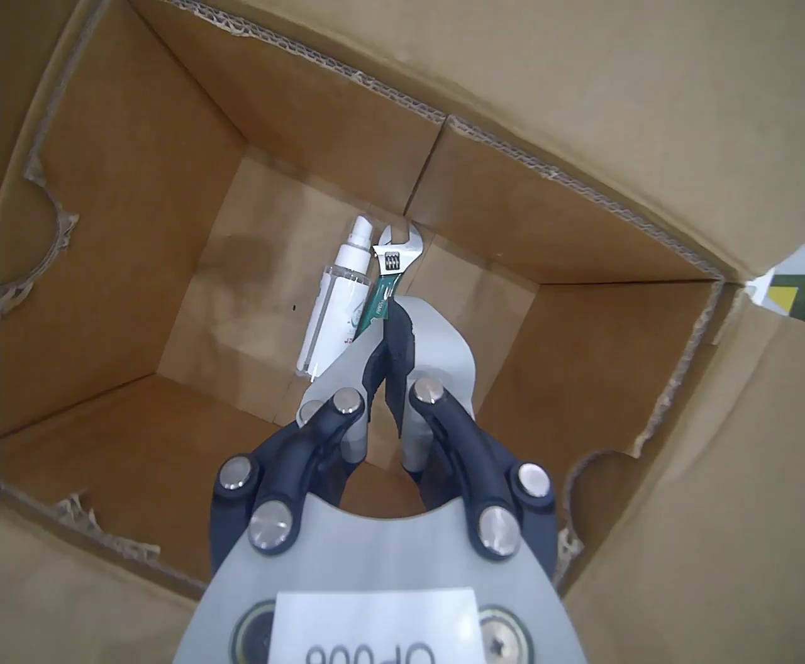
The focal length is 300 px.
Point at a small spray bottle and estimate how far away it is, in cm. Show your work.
Position in the image: (344, 284)
Endpoints: (319, 292), (363, 306)
Apparent size = √((363 - 319)² + (306 - 292)²) = 46 px
Physical size ≈ 3.7 cm
Depth = focal length × physical size / apparent size = 300 × 3.7 / 46 = 24.1 cm
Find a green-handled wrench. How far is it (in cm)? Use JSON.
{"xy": [395, 259], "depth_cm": 25.8}
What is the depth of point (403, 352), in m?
0.104
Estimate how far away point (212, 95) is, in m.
0.180
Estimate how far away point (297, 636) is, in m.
0.043
